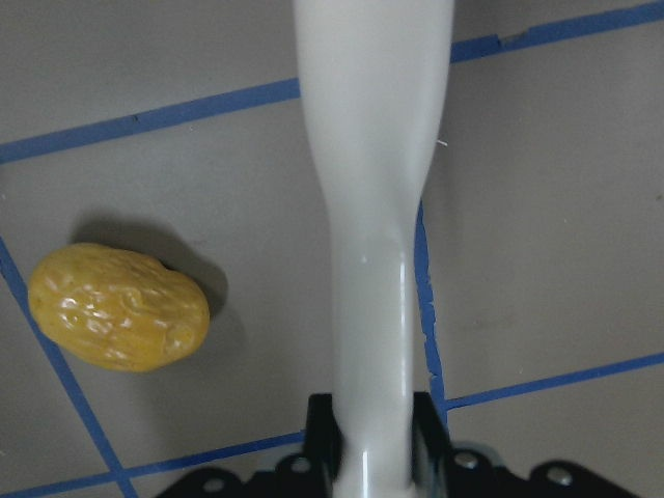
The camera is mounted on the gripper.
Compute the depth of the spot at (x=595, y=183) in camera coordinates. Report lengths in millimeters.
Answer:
288 millimeters
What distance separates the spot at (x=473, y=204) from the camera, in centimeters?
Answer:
28.6 centimeters
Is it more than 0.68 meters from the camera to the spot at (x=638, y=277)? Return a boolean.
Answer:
false
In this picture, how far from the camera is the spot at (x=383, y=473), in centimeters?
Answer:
13.4 centimeters
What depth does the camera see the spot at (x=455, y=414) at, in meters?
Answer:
0.353 meters
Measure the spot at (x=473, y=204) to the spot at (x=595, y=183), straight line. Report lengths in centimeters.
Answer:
7.5 centimeters
